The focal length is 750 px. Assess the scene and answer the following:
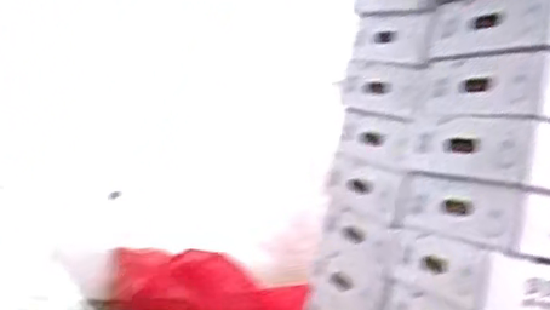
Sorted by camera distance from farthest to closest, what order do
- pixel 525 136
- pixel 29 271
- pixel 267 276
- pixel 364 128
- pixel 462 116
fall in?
pixel 267 276 → pixel 364 128 → pixel 29 271 → pixel 462 116 → pixel 525 136

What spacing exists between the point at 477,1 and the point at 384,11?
0.237m

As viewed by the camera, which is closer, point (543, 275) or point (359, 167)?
point (543, 275)

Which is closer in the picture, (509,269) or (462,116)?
(509,269)

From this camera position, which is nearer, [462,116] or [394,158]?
[462,116]

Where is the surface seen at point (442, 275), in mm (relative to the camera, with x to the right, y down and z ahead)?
(226, 162, 1004)

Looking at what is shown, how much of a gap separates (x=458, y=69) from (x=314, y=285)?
0.452m

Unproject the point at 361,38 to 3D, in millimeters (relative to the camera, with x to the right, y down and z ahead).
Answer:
(143, -192, 1232)

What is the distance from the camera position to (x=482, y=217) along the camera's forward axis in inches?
38.35

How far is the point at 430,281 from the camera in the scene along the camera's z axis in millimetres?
1030

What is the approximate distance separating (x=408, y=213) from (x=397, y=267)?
0.083 m

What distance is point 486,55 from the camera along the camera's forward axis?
977 millimetres

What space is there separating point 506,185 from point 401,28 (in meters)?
0.353

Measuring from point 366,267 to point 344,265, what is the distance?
52 mm

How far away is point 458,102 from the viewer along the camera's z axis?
3.396 feet

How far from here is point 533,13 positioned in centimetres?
93.9

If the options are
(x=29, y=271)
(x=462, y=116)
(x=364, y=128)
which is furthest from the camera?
(x=364, y=128)

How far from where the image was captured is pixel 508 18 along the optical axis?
0.970 meters

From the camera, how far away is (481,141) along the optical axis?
38.51 inches

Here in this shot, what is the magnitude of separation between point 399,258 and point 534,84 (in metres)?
0.345

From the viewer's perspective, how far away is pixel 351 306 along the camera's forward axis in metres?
1.234

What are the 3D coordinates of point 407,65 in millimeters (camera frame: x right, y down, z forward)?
(204, -137, 1150)

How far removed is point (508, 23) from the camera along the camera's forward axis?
967 millimetres
